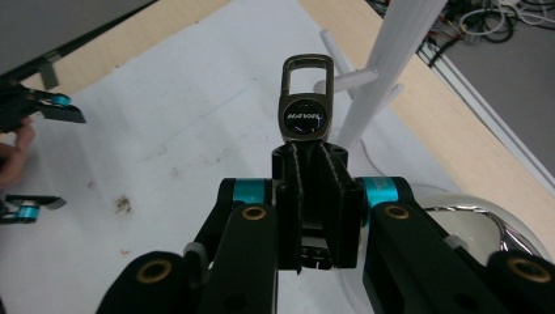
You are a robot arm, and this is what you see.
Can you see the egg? nope
Which is the far one, the spot at pixel column 347, row 228 or the spot at pixel column 361, row 25? spot at pixel column 361, row 25
Which has the larger distance to the camera, the spot at pixel column 496, row 13 or the spot at pixel column 238, row 39? spot at pixel column 496, row 13
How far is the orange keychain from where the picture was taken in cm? not in view
